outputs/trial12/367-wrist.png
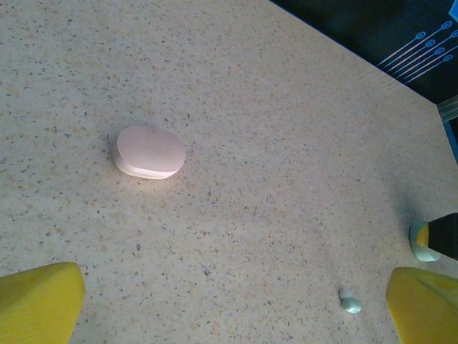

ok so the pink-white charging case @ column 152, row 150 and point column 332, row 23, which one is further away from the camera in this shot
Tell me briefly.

The farther one is point column 332, row 23.

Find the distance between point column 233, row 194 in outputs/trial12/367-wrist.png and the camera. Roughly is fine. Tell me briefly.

That's 315 millimeters.

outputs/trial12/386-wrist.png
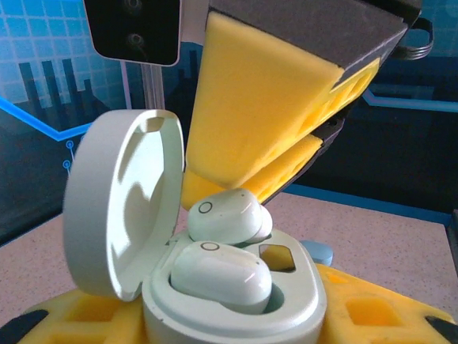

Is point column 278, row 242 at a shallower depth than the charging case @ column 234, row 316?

Nope.

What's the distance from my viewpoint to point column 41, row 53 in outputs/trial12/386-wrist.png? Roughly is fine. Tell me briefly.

The camera is 570 millimeters from point column 41, row 53 in outputs/trial12/386-wrist.png.

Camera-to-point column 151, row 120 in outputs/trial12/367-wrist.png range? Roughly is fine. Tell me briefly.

It's 292 millimeters away.

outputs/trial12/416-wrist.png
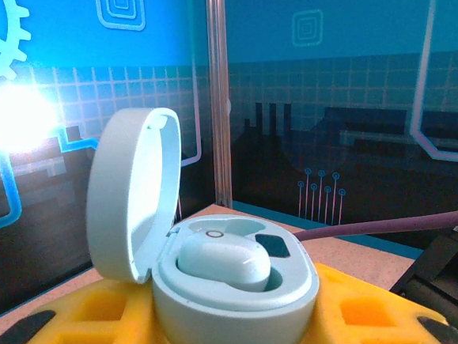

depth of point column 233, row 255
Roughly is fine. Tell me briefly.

That's 66 millimeters.

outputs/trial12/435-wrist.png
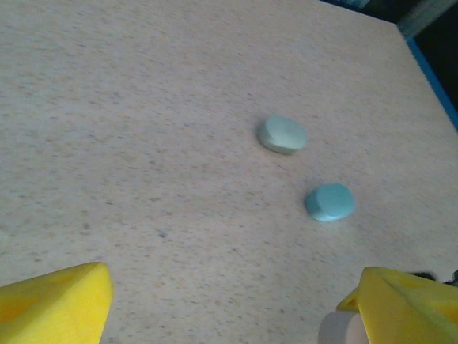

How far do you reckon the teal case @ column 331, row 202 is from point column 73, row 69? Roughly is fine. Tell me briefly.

approx 310 millimeters

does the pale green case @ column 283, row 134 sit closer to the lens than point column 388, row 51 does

Yep.

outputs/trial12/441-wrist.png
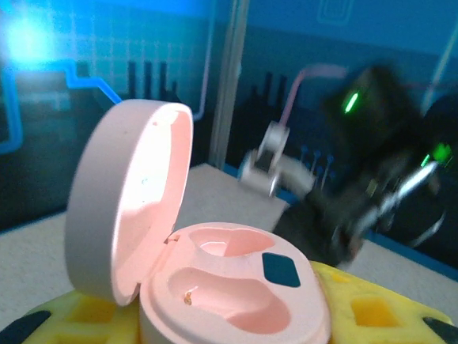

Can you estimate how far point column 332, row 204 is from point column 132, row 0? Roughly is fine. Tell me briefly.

About 582 millimeters.

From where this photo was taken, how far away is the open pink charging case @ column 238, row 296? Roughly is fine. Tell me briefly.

About 66 millimeters from the camera.

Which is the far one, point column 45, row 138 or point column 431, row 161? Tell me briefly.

Point column 45, row 138 is deeper.

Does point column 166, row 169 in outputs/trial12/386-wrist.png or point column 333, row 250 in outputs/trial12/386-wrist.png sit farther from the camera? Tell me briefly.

Probably point column 333, row 250 in outputs/trial12/386-wrist.png.

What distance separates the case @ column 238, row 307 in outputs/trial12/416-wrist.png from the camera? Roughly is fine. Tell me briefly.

Maybe 56 millimeters.

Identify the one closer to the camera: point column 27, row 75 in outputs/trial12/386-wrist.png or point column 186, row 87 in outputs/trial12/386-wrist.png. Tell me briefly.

Point column 27, row 75 in outputs/trial12/386-wrist.png is nearer the lens.

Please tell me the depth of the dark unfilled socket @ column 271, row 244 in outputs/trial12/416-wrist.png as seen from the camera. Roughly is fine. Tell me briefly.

Roughly 83 millimeters from the viewpoint.

